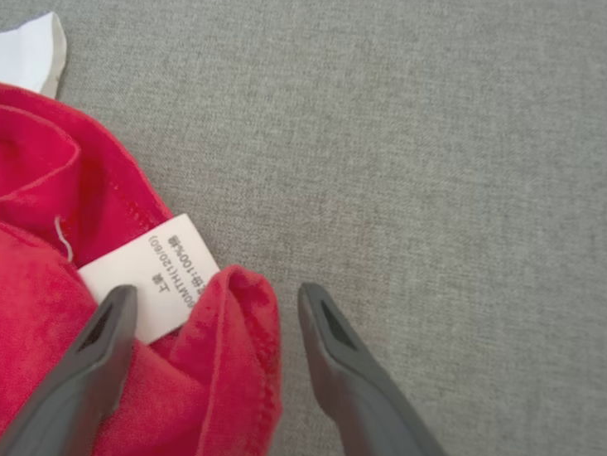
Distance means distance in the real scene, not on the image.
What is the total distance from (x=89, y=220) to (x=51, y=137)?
23 millimetres

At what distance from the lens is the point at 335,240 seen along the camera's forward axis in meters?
0.13

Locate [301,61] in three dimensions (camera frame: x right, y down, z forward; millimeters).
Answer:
(-1, -59, 150)

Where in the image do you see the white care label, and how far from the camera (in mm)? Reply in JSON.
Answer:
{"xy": [153, 274], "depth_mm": 96}

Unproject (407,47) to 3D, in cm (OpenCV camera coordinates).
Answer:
(3.6, -6.4, 15.5)

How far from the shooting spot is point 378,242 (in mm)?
127

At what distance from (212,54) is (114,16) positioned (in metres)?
0.05

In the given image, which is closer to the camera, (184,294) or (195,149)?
(184,294)

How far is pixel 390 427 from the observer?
7.0 cm

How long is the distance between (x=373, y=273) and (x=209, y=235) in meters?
0.05

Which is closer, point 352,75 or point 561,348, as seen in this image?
point 561,348

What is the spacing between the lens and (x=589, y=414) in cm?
11.7

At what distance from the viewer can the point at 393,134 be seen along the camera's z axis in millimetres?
141

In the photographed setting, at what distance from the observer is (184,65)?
147 mm

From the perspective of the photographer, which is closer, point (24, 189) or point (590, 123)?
point (24, 189)

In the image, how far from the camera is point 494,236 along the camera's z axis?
130 mm

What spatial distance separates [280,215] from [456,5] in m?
0.11

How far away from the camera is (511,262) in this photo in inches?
5.04
